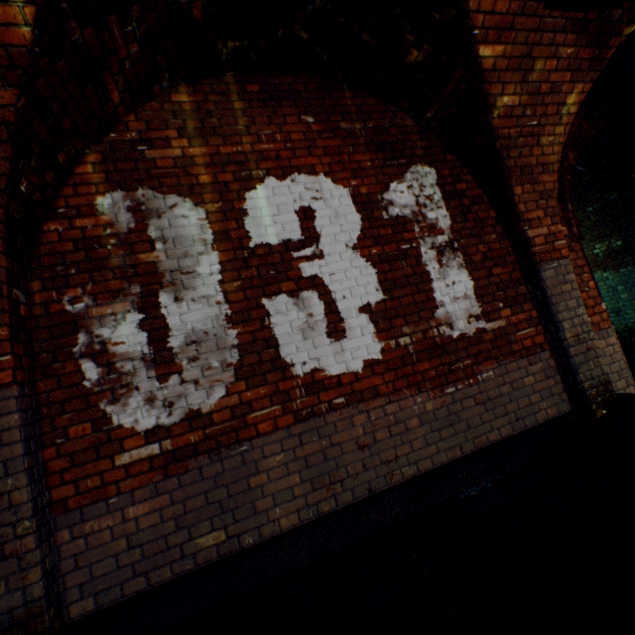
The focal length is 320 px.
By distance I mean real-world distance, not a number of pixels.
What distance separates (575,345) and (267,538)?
11.3 ft

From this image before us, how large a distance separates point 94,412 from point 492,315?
3.66m

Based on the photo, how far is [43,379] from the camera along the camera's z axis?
225cm

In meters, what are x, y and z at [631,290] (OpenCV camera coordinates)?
(6.63, -0.58, 6.71)

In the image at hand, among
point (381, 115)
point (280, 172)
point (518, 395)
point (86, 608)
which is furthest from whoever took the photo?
point (381, 115)

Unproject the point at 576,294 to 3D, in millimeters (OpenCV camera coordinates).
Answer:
(2782, -250, 3404)

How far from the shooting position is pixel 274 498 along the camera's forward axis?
2.47 meters

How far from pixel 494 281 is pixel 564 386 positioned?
133 centimetres

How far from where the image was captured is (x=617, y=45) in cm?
321

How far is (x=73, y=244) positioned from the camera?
2.46 meters

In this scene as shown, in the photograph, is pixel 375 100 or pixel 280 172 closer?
pixel 280 172

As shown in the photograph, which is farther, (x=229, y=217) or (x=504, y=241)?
(x=504, y=241)

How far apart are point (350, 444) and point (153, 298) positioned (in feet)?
6.64

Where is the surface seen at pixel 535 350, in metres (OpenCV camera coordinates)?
(2.31, 0.35, 3.37)

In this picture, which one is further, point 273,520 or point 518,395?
point 518,395

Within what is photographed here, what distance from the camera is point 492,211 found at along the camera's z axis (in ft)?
11.8

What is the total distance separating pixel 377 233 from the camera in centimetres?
316

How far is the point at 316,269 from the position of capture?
9.59 feet

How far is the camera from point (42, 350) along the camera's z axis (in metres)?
2.28

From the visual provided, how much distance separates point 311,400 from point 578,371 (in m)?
2.77

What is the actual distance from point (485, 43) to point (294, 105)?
5.78 ft

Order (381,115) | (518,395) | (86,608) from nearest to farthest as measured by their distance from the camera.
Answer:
1. (86,608)
2. (518,395)
3. (381,115)

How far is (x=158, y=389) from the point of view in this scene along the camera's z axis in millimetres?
2416
